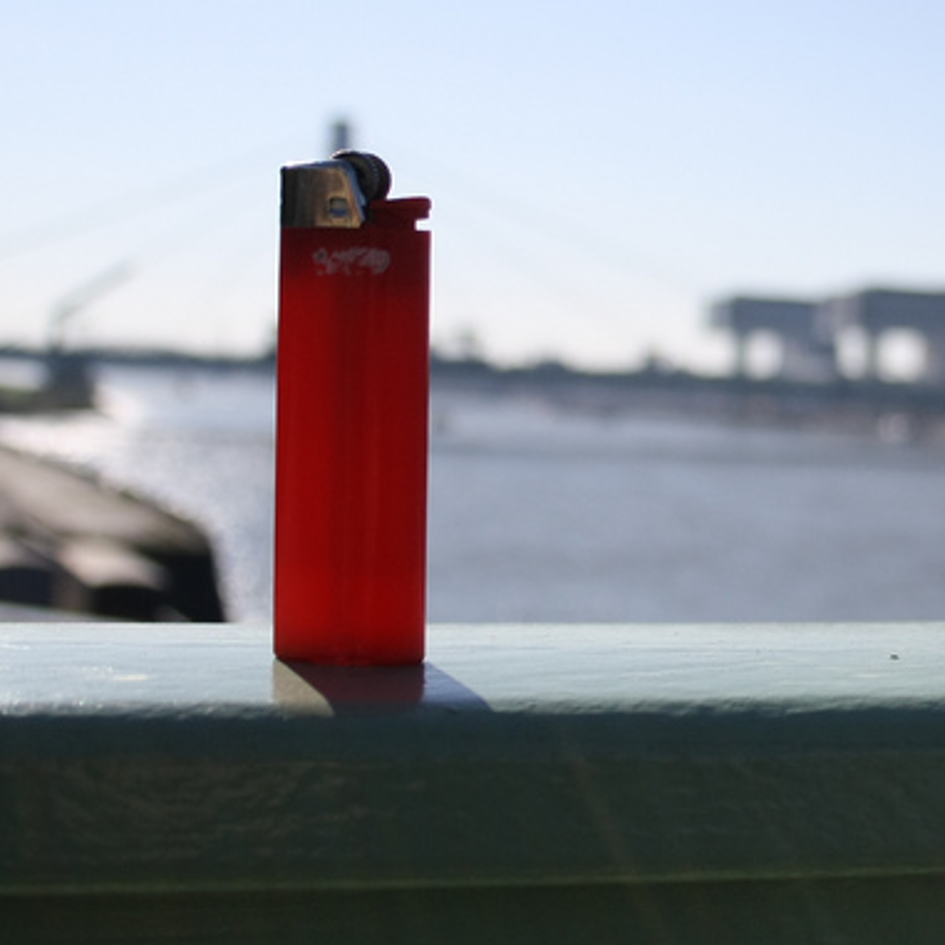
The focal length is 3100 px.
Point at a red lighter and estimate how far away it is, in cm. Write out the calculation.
Position in the image: (353, 415)
Edge pixels: (348, 152), (353, 661)
Size in pixels = √((353 − 348)² + (661 − 152)²) = 509 px
Actual size ≈ 8.0 cm
Depth = focal length × actual size / size in pixels = 3100 × 8.0 / 509 = 48.7 cm
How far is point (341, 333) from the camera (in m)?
0.49
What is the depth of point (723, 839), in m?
0.49
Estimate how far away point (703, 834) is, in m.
0.49
